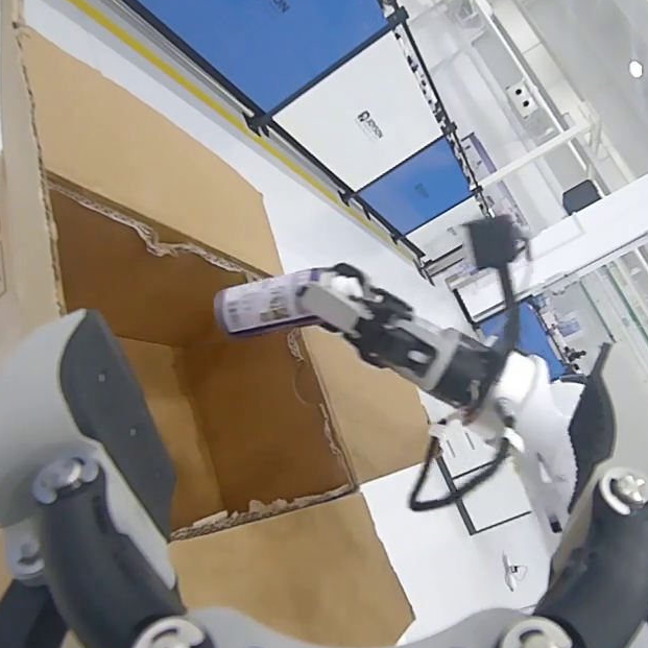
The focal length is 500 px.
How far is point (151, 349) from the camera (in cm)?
54.0
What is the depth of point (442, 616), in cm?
228.3
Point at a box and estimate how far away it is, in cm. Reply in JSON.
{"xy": [101, 208], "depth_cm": 34.4}
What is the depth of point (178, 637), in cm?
6.1
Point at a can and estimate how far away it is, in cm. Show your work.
Position in the image: (259, 307)
Edges: (269, 278), (280, 329)
Apparent size = sqrt((280 - 269)^2 + (329 - 278)^2) = 52 px
Actual size ≈ 4.3 cm
Distance = focal length * actual size / apparent size = 500 * 4.3 / 52 = 41.3 cm
